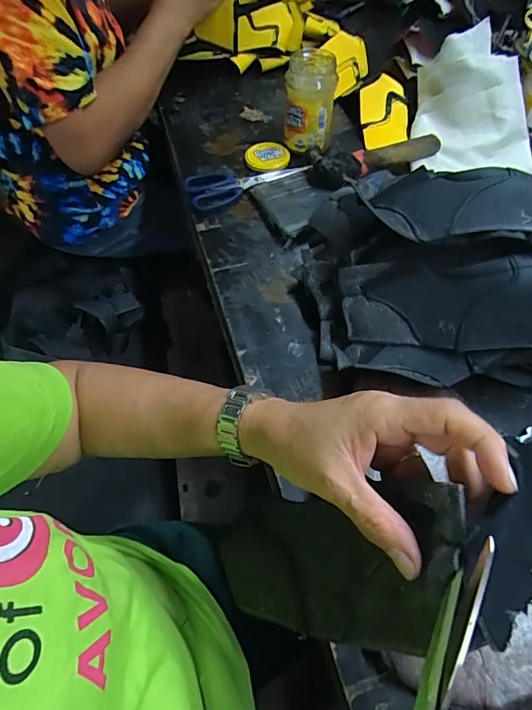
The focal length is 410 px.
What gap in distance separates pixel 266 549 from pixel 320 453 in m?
0.105

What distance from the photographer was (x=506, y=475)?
0.612 ft

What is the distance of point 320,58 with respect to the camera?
0.583 metres

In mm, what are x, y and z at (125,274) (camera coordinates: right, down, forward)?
(-290, -168, 853)

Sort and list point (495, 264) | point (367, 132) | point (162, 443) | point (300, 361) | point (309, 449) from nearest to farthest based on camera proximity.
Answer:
1. point (309, 449)
2. point (162, 443)
3. point (495, 264)
4. point (300, 361)
5. point (367, 132)

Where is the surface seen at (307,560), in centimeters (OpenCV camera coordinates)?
(2.7, 13.2, 26.3)

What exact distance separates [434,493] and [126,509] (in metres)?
0.483

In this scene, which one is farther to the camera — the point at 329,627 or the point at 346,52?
the point at 346,52

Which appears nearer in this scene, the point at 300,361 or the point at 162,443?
the point at 162,443

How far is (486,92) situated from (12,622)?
2.597ft

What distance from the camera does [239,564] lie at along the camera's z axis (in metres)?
0.305

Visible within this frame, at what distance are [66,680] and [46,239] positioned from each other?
0.827 meters

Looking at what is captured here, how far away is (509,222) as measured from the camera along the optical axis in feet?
1.138

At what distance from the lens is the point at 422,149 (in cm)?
62.1

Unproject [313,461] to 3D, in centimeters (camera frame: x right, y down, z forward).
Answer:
(2.8, 6.1, 23.3)

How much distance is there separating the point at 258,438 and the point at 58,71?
590mm

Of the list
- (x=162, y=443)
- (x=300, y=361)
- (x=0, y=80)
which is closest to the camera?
(x=162, y=443)

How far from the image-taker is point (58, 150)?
61.4 cm

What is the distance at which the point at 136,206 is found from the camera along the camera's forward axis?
80.6 cm

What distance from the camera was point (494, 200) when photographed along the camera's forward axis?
35.8 cm

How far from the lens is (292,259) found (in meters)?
0.537

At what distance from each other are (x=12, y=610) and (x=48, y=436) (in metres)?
0.126

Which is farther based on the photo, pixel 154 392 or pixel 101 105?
pixel 101 105
